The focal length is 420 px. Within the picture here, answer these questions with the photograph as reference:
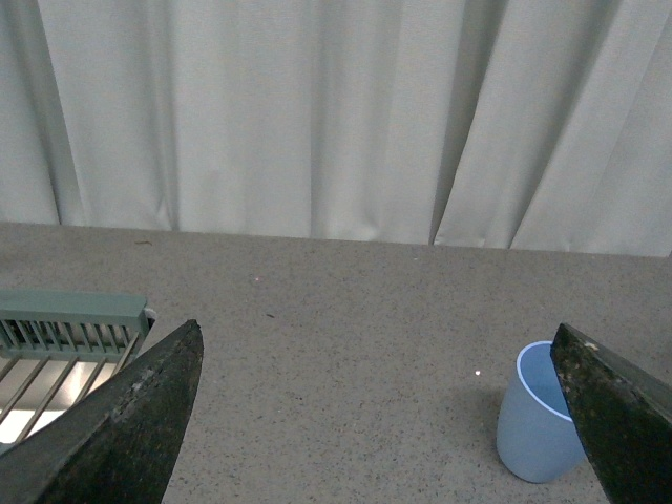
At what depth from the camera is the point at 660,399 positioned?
0.07 meters

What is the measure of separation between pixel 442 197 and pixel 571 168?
18.4cm

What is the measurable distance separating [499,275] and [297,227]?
31.0 centimetres

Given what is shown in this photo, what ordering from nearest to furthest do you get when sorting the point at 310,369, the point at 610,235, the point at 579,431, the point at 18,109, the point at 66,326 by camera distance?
1. the point at 579,431
2. the point at 310,369
3. the point at 66,326
4. the point at 18,109
5. the point at 610,235

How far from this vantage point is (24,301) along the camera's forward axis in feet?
1.60

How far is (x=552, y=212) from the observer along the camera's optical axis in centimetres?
63.9

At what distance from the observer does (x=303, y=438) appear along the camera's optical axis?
1.235 feet

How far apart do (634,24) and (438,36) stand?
231mm

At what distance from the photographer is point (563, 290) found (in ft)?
1.96

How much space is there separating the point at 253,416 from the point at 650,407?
0.37 m

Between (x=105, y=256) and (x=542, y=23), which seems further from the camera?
(x=105, y=256)

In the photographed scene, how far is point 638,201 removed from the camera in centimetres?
63.6

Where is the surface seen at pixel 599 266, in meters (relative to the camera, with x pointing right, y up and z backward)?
(0.415, -0.012, -0.655)

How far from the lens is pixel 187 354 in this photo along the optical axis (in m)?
0.09

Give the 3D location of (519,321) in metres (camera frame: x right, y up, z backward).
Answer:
(0.234, -0.081, -0.532)

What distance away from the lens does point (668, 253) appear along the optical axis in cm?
68.8

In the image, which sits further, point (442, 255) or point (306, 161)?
point (442, 255)

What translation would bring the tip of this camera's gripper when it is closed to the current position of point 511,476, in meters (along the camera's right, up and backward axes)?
(0.144, -0.168, -0.260)

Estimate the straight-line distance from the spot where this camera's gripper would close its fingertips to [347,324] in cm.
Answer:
40.7

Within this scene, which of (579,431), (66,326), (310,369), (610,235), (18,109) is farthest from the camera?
(610,235)

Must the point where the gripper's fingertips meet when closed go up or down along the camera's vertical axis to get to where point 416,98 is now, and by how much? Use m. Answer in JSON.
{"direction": "up", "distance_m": 0.228}

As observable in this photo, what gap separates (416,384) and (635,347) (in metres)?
0.30

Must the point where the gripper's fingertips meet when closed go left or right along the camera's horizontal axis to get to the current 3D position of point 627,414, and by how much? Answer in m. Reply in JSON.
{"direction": "right", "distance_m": 0.044}

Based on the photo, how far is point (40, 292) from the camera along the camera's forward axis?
1.650 feet

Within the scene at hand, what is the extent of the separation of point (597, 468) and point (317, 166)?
560 mm

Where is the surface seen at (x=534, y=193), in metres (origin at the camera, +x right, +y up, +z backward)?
(0.298, 0.097, -0.624)

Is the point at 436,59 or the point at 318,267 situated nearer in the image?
the point at 436,59
